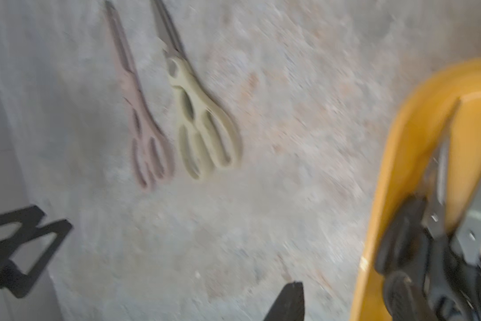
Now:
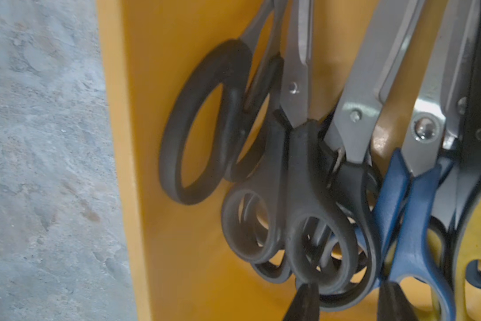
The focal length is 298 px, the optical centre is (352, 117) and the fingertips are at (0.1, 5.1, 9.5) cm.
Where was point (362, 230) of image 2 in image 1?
[476, 313]
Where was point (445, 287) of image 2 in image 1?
out of view
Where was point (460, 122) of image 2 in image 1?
out of view
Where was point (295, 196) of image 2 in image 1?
[434, 280]
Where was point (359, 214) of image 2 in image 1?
[474, 300]
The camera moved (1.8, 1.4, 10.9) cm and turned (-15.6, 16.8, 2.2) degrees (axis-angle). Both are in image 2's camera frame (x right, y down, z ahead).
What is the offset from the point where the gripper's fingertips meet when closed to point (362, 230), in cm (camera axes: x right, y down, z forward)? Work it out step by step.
In image 1: (476, 313)
Lens distortion: small, but non-square pixels can throw off triangulation
Depth by eye: about 11.9 cm
Right of the camera: about 0.4 cm
Down from the camera: about 4.2 cm
From the fingertips = (right, down, depth) - fingertips = (0.4, 4.2, 11.9) - (0.1, 5.1, 9.5) = (0.3, -0.9, 2.4) cm
Between the fingers? no
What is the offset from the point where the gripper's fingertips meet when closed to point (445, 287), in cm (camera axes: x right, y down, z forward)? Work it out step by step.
In image 1: out of view, so can't triangulate
Depth by eye: about 12.2 cm
Right of the camera: about 3.8 cm
Down from the camera: about 6.5 cm
From the fingertips = (right, down, depth) - fingertips = (3.8, 6.5, 12.2) - (0.1, 5.1, 9.5) = (3.7, 1.4, 2.7) cm
Between the fingers? no
